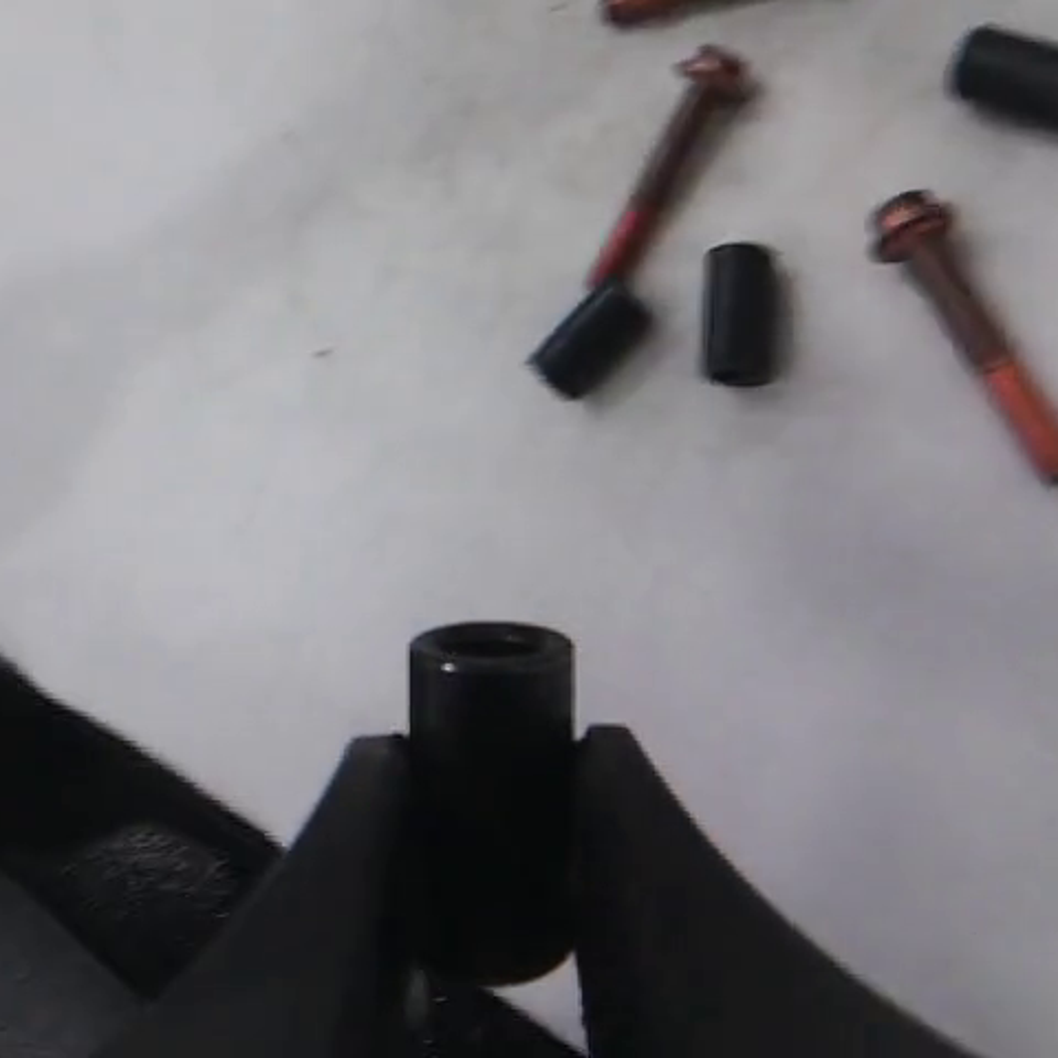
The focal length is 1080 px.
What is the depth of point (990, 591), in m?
0.236
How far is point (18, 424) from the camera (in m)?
0.464
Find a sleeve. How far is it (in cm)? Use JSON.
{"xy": [492, 686], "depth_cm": 10.3}
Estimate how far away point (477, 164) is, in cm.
34.4
